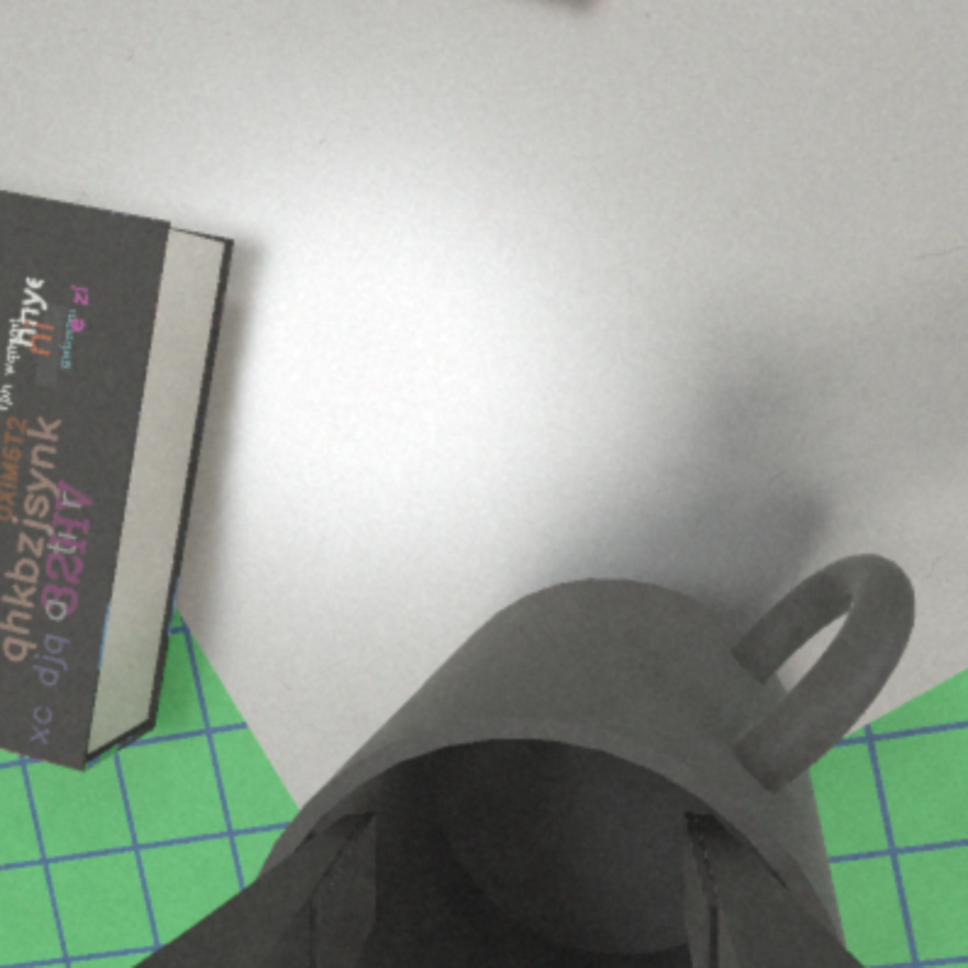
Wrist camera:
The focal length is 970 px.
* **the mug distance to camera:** 22.6 centimeters
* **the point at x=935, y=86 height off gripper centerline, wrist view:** up 14.2 centimeters
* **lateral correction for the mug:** right
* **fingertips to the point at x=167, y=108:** left 9.5 centimeters, up 14.7 centimeters and forward 8.5 centimeters
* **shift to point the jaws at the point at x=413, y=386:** left 3.3 centimeters and up 7.8 centimeters
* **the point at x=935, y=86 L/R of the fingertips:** right
